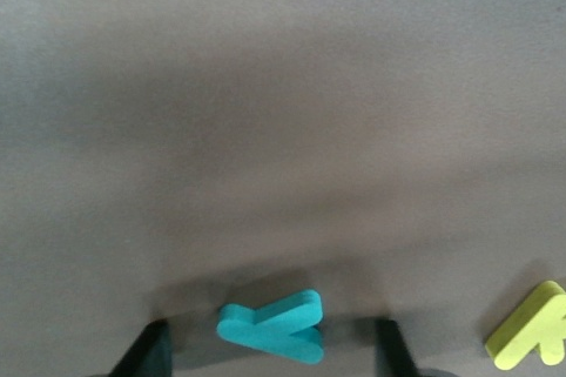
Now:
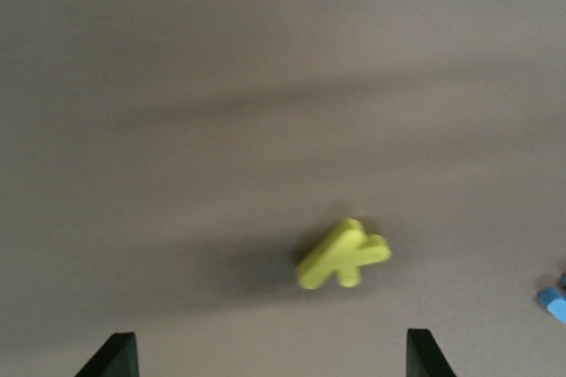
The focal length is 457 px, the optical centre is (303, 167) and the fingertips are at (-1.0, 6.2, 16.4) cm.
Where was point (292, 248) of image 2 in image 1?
[479, 318]
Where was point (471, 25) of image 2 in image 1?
out of view
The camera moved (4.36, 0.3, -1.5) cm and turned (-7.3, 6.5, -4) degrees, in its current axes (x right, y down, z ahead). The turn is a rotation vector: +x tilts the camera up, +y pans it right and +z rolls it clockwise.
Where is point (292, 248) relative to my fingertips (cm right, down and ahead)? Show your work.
Match in image 1: (479, 318)
Lens distortion: small
Corrected for the turn = (479, 318) rotated by (7.3, -6.5, 4) degrees = (409, 261)
Disparity in x = 409 − 292 = 117 px
Pixels from centre = 409 − 303 = 106 px
Depth = (focal length × move right − pixels from centre × move ahead) / disparity = (457 × 4.36 − 106 × (-1.5)) / 117 = (1992.52 − (-159)) / 117 = 2151.52 / 117 = 18.4 cm
Right of the camera = (x − centre x) × depth / focal length = (292 − 303) × 18.4 / 457 = -0.4 cm
Down from the camera = (y − centre y) × depth / focal length = (248 − 167) × 18.4 / 457 = 3.3 cm
Offset = (right, down, depth) − fingertips = (-0.4, 3.3, 18.4) − (-1.0, 6.2, 16.4) = (0.6, -2.9, 2.0) cm
If I closed now, would that point be between the fingertips? no
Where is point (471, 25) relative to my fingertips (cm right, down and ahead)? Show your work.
Match in image 1: out of view, so can't triangulate
Depth by eye ≈ 14.5 cm
Right of the camera = (x − centre x) × depth / focal length = (471 − 303) × 14.5 / 457 = 5.3 cm
Down from the camera = (y − centre y) × depth / focal length = (25 − 167) × 14.5 / 457 = -4.5 cm
Offset = (right, down, depth) − fingertips = (5.3, -4.5, 14.5) − (-1.0, 6.2, 16.4) = (6.3, -10.7, -1.9) cm
If I closed now, would that point be between the fingertips? no
